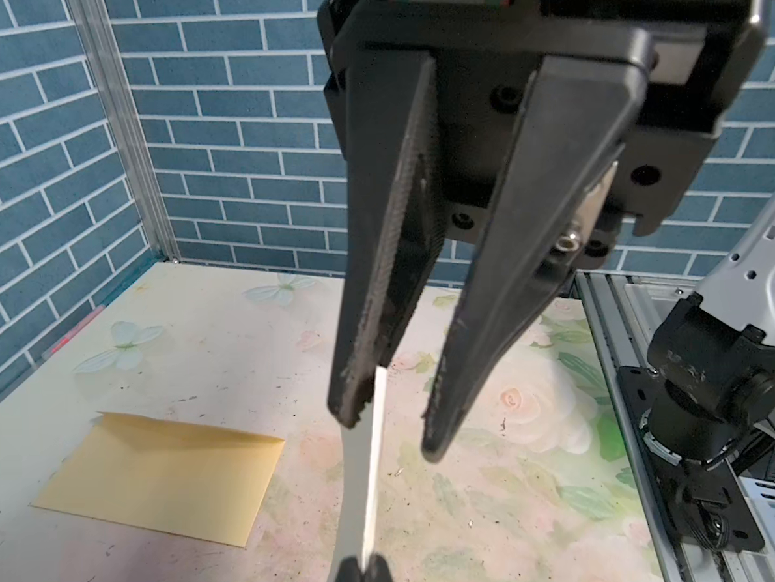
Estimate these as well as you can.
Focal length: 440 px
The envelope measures 0.113 metres across.
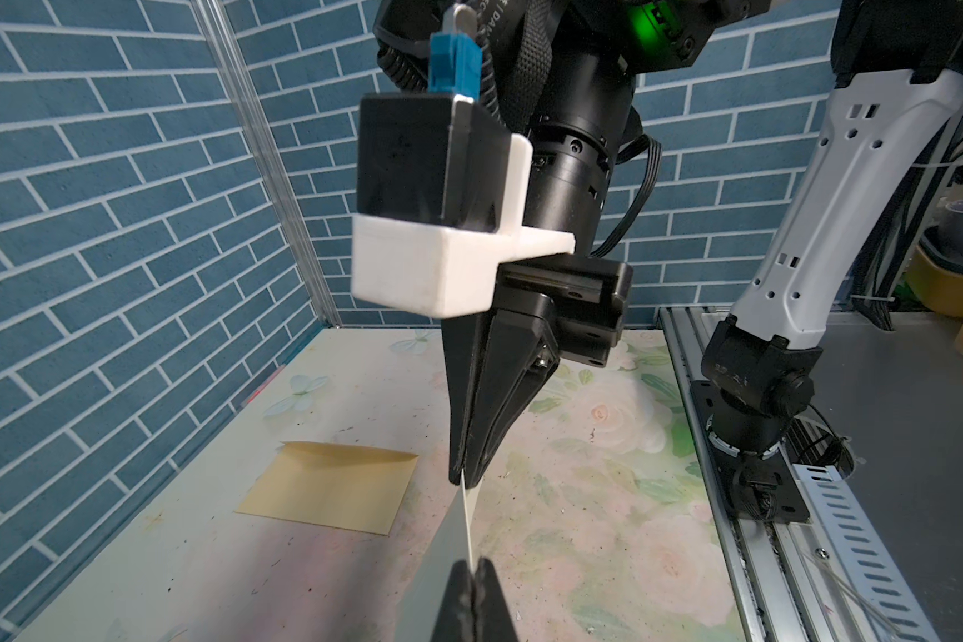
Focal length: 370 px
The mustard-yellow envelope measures 0.114 metres across.
